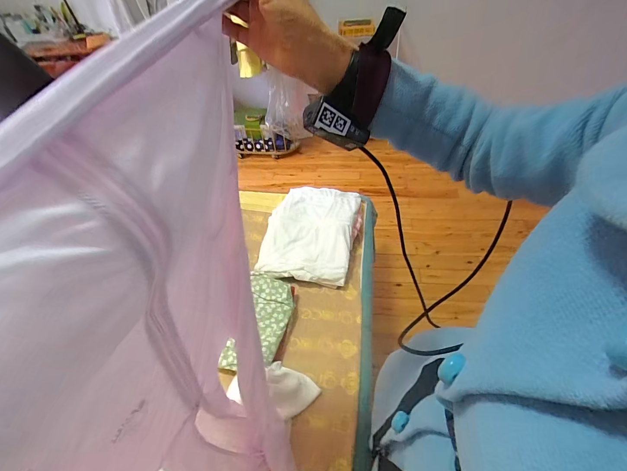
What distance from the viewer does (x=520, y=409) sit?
0.543 ft

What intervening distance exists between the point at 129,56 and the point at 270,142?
2.165 m

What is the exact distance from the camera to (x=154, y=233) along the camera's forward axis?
23.4 centimetres

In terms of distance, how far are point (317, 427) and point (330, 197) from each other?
0.744 m

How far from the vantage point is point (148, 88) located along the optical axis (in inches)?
9.56

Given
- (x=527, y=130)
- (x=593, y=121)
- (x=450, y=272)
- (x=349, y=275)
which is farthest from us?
(x=450, y=272)

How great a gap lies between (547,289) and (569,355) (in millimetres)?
38

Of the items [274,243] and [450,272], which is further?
[450,272]

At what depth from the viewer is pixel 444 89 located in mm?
327

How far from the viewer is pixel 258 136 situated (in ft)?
7.464

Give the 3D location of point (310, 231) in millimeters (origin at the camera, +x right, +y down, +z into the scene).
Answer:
(-11, -12, 1068)

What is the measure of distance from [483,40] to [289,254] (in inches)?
30.85

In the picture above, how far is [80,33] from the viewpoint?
2120 mm

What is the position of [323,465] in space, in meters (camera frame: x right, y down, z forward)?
(0.022, 0.498, 0.691)

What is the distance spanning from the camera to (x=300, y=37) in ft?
0.942

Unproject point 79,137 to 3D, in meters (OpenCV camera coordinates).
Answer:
(-0.149, -0.062, 0.203)

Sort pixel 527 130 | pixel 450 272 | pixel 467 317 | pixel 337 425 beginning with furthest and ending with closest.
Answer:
pixel 450 272
pixel 467 317
pixel 337 425
pixel 527 130

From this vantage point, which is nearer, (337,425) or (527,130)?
(527,130)

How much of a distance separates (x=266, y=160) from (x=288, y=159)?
168 mm

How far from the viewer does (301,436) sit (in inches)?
28.04

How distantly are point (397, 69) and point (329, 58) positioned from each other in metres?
0.069

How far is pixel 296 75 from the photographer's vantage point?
12.58 inches

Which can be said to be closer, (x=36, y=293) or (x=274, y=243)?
(x=36, y=293)
